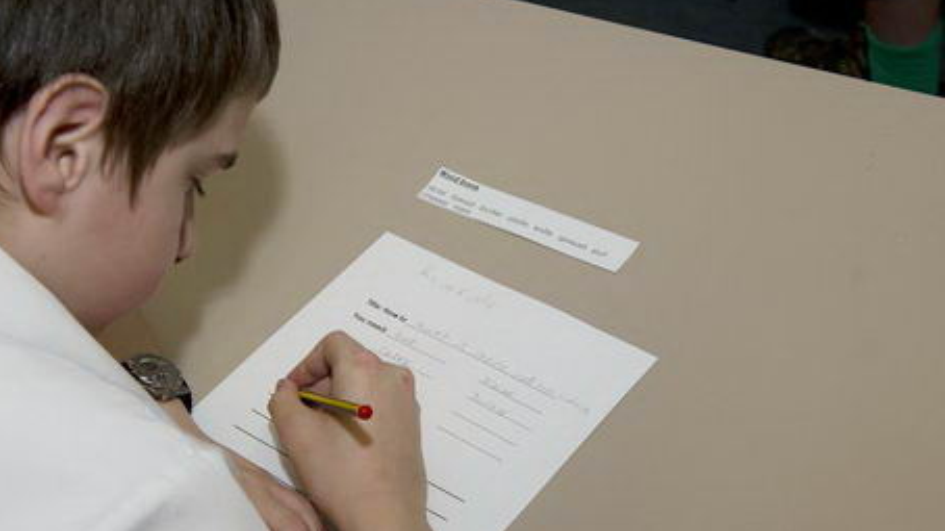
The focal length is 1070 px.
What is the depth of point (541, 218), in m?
0.91
